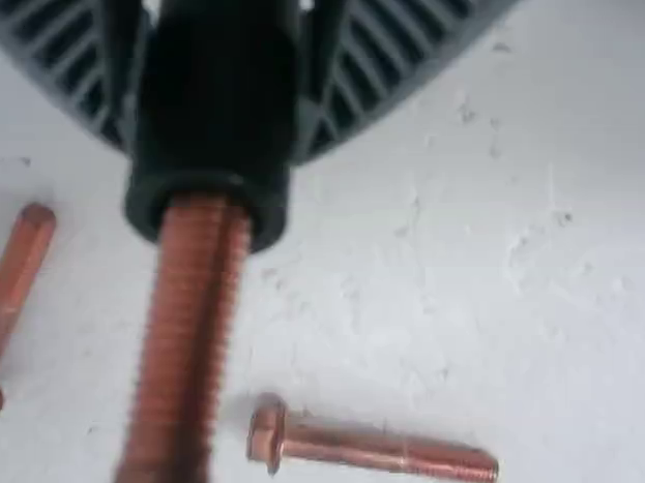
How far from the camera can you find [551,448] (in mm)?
198

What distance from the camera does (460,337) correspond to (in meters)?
0.198

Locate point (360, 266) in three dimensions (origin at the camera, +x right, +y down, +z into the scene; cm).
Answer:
(1.6, 1.0, 19.7)

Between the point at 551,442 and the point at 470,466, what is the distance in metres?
0.039

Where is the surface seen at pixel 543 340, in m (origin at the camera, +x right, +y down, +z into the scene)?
(0.091, 0.041, 0.198)

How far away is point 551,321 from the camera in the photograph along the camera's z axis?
198 millimetres

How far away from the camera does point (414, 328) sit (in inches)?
7.82

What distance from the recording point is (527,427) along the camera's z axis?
0.199 meters

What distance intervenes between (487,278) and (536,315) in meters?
0.026

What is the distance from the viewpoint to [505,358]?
19.8cm

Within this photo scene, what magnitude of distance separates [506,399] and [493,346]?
0.074 feet

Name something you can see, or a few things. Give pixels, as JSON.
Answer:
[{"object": "black sleeve", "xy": [213, 126]}]

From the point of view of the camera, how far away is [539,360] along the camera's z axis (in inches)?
7.81

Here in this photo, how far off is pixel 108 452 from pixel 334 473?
9.8cm

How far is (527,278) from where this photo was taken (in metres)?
0.197
